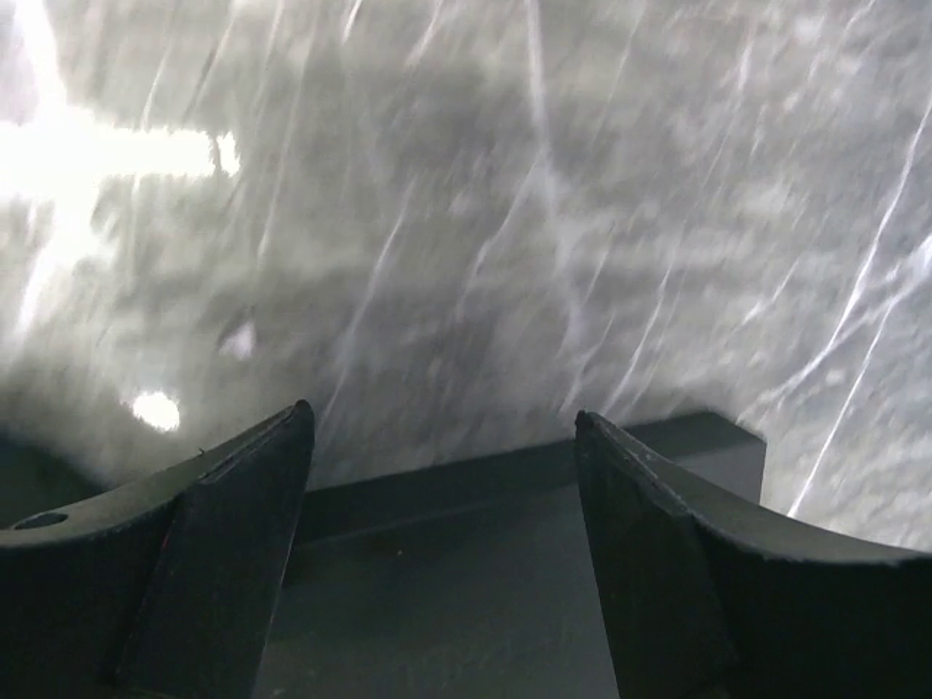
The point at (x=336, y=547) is twenty-six millimetres above the counter.
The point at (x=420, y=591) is twenty-six millimetres above the counter.
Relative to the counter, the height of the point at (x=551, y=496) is twenty-three millimetres.
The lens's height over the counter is one hundred forty-seven millimetres.
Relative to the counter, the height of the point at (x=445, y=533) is twenty-five millimetres.
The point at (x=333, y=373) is zero millimetres above the counter.
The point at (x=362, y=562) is twenty-six millimetres above the counter.
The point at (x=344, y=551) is twenty-six millimetres above the counter.
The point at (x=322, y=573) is twenty-six millimetres above the counter.
